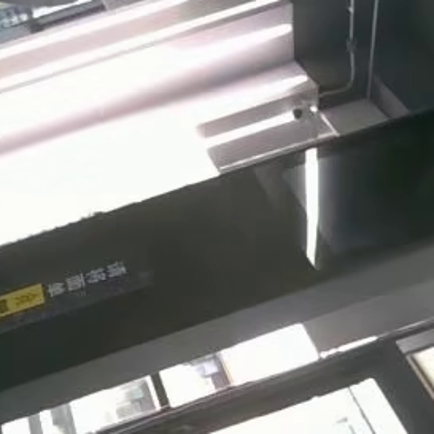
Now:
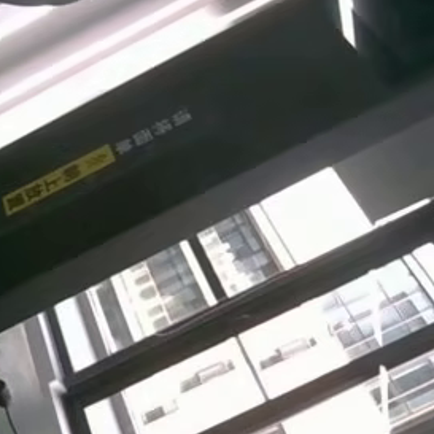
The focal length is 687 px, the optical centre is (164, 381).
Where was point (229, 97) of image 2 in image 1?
[165, 257]
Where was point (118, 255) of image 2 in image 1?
[32, 397]
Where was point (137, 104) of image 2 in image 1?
[76, 248]
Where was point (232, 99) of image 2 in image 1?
[168, 259]
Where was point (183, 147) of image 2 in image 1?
[113, 299]
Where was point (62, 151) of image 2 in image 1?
out of view
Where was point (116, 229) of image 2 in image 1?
[33, 372]
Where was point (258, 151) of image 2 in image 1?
[185, 315]
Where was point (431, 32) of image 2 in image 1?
[361, 227]
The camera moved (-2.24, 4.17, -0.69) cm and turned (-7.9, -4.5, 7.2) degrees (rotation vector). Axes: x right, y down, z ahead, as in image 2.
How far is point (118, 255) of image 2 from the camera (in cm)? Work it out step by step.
In image 1: (32, 397)
Lens distortion: small
Corrected for the turn = (32, 397) rotated by (7.9, 4.5, -7.2) degrees = (84, 315)
Parallax in y = 315 − 255 = 60 px
Pixels from centre = 315 − 381 = -66 px
Depth = (focal length × move down − pixels from centre × move ahead) / parallax = (687 × 4.17 − (-66) × (-0.69)) / 60 = (2864.79 − 45.54) / 60 = 2819.25 / 60 = 47.0 cm
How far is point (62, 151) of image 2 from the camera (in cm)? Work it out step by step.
In image 1: out of view, so can't triangulate
Estimated depth ≈ 49.0 cm
